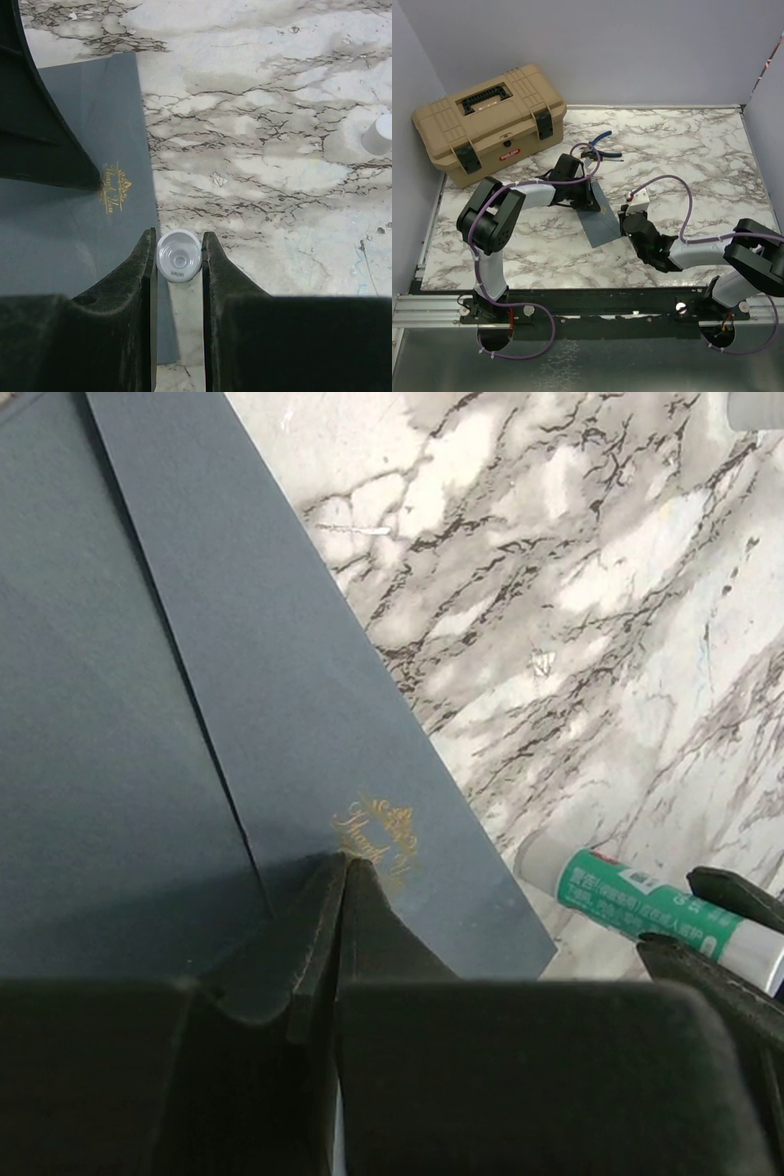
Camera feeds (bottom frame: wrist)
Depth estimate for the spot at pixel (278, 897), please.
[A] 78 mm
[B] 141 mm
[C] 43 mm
B
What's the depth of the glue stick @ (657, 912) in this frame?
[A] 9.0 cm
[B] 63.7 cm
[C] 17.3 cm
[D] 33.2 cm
C
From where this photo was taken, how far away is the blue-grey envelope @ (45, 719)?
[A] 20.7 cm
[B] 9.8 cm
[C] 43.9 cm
B
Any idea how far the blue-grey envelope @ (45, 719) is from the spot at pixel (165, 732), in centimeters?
2.0 cm
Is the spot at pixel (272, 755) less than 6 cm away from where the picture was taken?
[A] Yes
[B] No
B
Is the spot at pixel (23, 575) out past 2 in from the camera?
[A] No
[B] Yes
B
